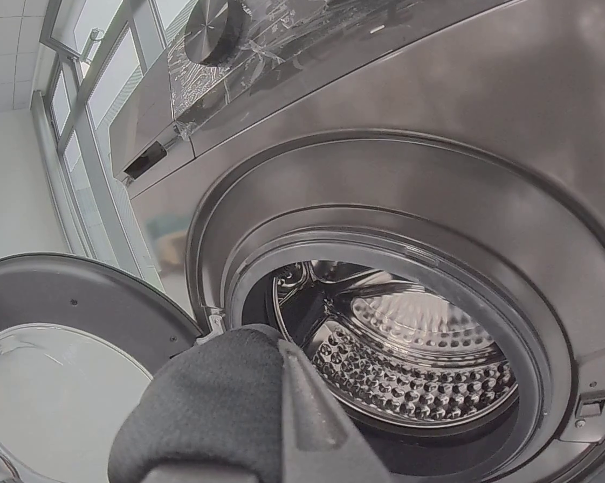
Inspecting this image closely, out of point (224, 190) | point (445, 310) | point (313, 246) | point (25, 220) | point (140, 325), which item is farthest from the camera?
point (25, 220)

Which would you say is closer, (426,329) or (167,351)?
(167,351)

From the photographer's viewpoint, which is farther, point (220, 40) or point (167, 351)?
point (167, 351)

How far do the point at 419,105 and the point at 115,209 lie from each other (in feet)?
8.809

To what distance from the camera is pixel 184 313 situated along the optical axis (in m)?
0.339

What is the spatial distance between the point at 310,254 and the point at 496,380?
44.0cm

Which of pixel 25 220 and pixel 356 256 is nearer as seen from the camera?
pixel 356 256

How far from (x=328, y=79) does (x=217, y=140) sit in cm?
10.9

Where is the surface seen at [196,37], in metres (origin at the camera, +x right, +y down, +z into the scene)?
(-0.075, -0.149, 0.162)

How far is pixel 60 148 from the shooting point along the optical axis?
2606 mm

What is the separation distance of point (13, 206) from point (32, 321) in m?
3.789

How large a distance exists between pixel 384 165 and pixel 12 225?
409.0cm

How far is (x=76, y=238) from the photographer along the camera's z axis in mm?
2876

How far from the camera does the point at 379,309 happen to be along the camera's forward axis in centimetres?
56.7

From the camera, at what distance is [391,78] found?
0.127m

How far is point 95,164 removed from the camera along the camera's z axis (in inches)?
83.45

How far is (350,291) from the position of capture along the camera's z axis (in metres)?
0.595

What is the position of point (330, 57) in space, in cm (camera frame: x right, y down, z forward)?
(1.8, -10.1, 13.6)

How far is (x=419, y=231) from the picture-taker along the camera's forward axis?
16.7cm

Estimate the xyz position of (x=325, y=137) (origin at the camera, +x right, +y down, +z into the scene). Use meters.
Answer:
(0.015, -0.063, 0.164)

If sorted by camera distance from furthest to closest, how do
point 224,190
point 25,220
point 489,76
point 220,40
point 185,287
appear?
point 25,220
point 185,287
point 224,190
point 220,40
point 489,76

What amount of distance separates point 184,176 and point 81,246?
3774mm

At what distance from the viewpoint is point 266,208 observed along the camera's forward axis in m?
0.227
